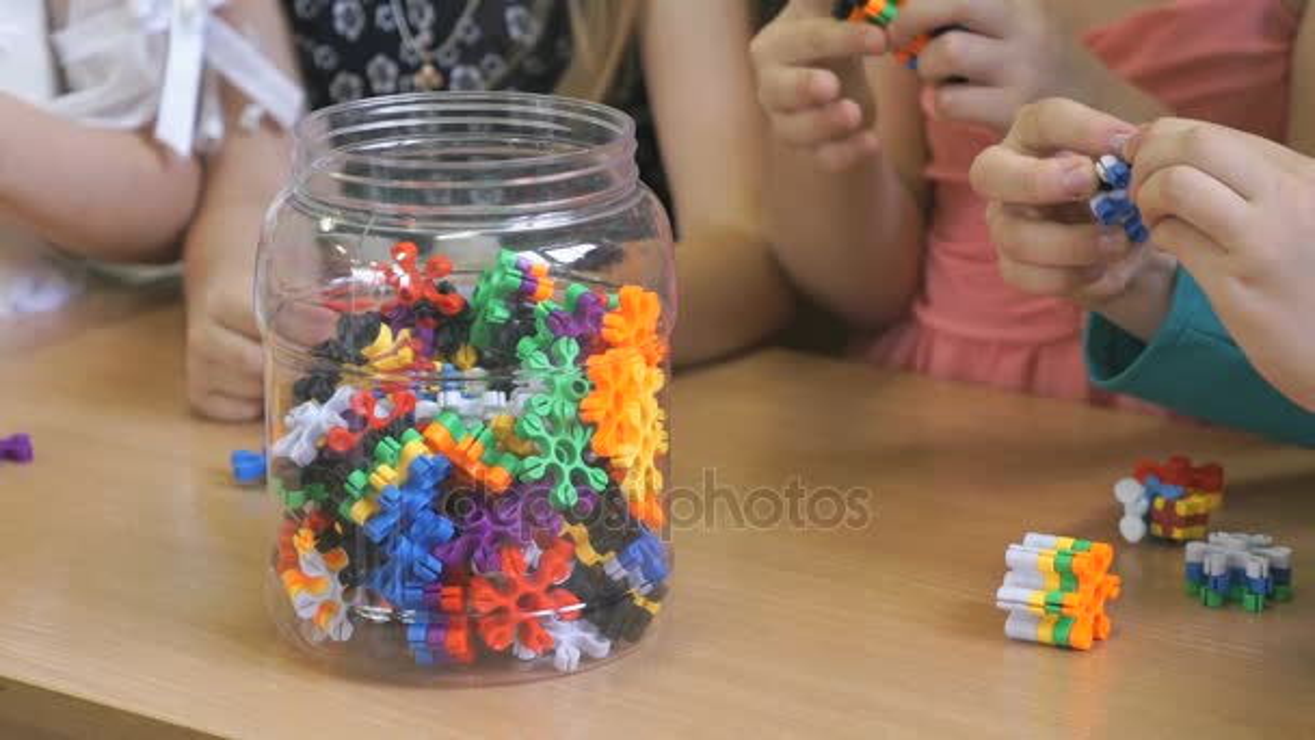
**Find the depth of the orange toy piece at (645, 455). Answer in a sentence.**
In camera coordinates, the orange toy piece at (645, 455) has a depth of 72.7 centimetres.

**How big is the clear plastic jar at (466, 388) along its longest side? Answer in a sentence.**
At full length, the clear plastic jar at (466, 388) measures close to 16.1 centimetres.

**8 centimetres wide hole, the clear plastic jar at (466, 388) pass or not**
No

**How far is the green toy piece at (494, 299) from the blue toy piece at (409, 533)? Answer in a sentence.**
The actual distance between the green toy piece at (494, 299) and the blue toy piece at (409, 533) is close to 6.9 centimetres.

**Estimate the actual length of the colorful plastic toy piece at (498, 529). Answer in a sentence.**
The true length of the colorful plastic toy piece at (498, 529), not its pixel size, is 3.3 centimetres.

**wondering how long the white toy piece at (1240, 570) is
Answer in a sentence.**
The estimate for the length of the white toy piece at (1240, 570) is 3.0 centimetres.

**What length does the blue toy piece at (409, 533) have? Answer in a sentence.**
The longest side of the blue toy piece at (409, 533) is approximately 4.1 centimetres.

